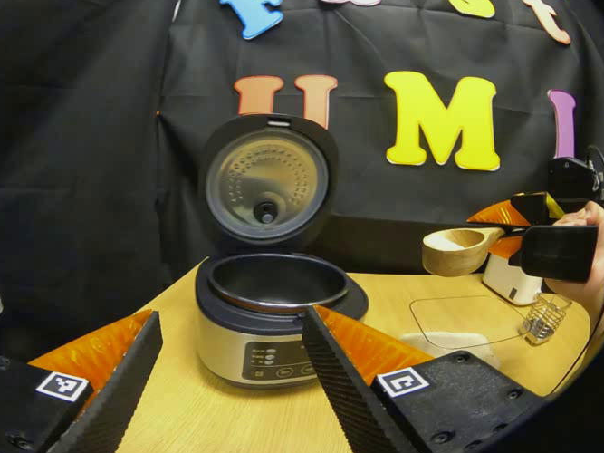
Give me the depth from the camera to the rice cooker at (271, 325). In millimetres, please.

That's 261 millimetres.

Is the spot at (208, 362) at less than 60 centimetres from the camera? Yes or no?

Yes.

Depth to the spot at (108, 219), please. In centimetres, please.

Roughly 71.4 centimetres.

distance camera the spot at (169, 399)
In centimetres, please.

Its depth is about 25.2 centimetres.

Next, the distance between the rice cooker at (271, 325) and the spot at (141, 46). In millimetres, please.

My estimate is 1014 millimetres.

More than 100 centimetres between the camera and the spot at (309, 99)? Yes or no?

No.

